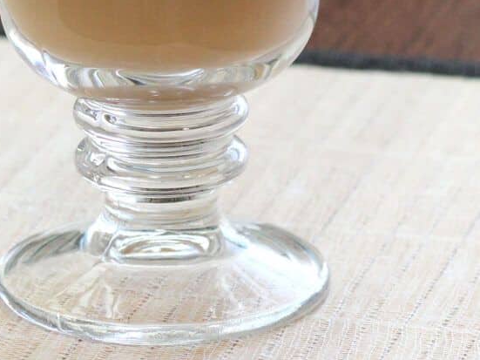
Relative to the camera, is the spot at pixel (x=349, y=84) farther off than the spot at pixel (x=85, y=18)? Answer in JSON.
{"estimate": true}
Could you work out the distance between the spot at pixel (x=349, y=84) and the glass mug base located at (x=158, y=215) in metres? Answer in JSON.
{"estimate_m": 0.090}
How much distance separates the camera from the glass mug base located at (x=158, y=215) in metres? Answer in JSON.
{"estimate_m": 0.493}
